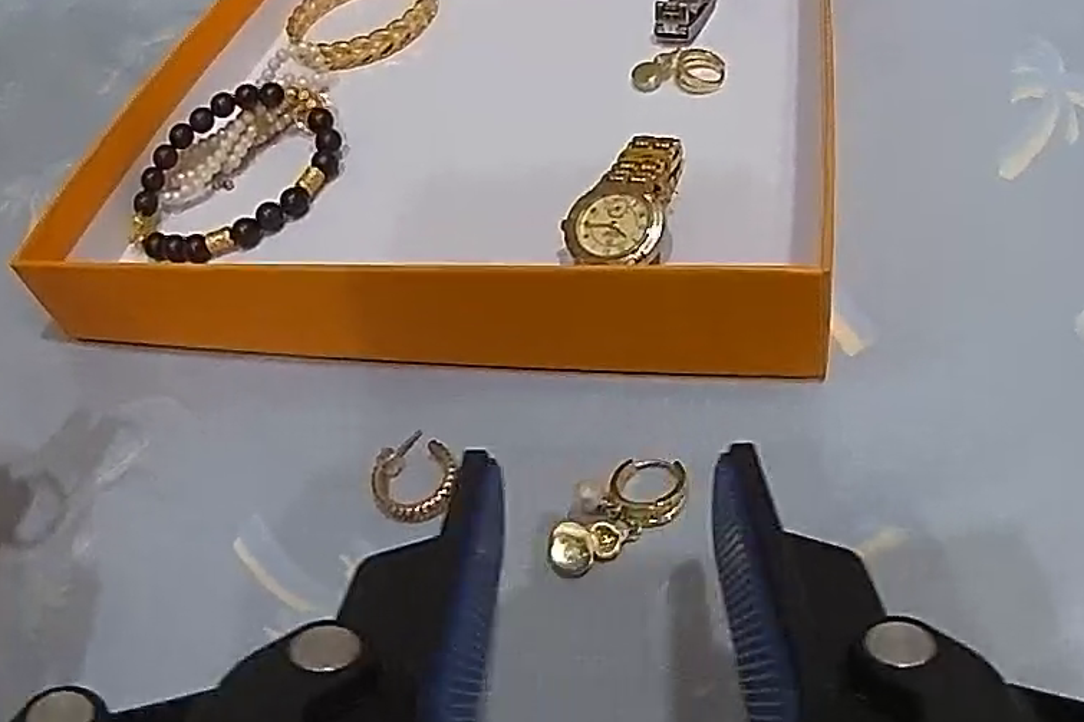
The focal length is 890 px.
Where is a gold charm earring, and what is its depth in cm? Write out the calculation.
Pixel: (626, 505)
Endpoints: (547, 557), (684, 467)
Span in the image = √((684 − 547)² + (557 − 467)²) = 164 px
Actual span ≈ 3.1 cm
Distance = focal length × actual span ÷ span in the image = 890 × 3.1 ÷ 164 = 16.8 cm
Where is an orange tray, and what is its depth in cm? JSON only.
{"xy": [428, 323], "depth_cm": 18.0}
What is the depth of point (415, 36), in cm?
29.8
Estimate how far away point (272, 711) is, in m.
0.067
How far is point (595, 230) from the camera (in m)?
0.197
